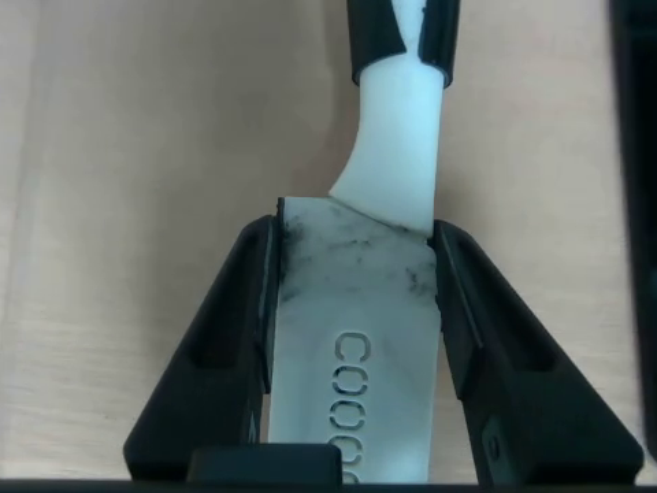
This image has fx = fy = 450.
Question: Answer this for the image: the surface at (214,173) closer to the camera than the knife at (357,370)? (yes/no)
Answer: no

